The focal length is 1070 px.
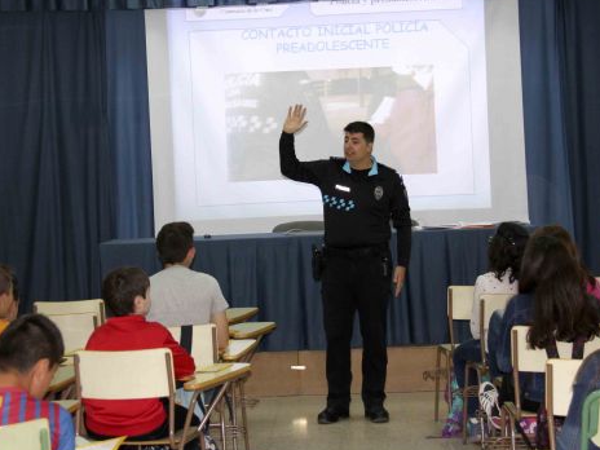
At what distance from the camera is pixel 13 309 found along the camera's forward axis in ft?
14.6

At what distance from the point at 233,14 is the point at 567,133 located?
2.87 m

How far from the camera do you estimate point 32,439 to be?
2.49m

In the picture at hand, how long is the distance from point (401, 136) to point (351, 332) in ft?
9.51

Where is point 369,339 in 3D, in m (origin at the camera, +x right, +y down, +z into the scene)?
(0.39, 0.64, 5.94)

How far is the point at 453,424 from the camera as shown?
18.3 feet

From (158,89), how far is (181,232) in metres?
3.96

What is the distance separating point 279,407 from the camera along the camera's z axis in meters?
6.56

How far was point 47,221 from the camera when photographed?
8.80 m

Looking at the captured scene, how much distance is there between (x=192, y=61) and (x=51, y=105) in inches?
48.1

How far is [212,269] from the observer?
271 inches

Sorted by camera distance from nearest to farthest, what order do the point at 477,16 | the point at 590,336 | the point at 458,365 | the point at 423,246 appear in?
1. the point at 590,336
2. the point at 458,365
3. the point at 423,246
4. the point at 477,16

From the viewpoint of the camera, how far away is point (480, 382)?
495 cm

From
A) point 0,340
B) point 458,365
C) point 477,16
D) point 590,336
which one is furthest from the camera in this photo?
point 477,16

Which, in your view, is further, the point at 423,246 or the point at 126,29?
the point at 126,29

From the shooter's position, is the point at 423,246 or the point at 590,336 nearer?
the point at 590,336

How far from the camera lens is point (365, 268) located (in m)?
5.84

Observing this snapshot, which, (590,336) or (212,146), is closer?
(590,336)

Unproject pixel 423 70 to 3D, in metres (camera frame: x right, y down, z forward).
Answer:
(0.99, -1.24, 8.53)

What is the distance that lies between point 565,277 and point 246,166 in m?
5.02

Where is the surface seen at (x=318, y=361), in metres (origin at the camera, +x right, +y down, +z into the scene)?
(0.12, 0.89, 6.95)

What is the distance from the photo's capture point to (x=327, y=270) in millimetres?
5931

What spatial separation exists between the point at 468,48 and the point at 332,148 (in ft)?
4.42
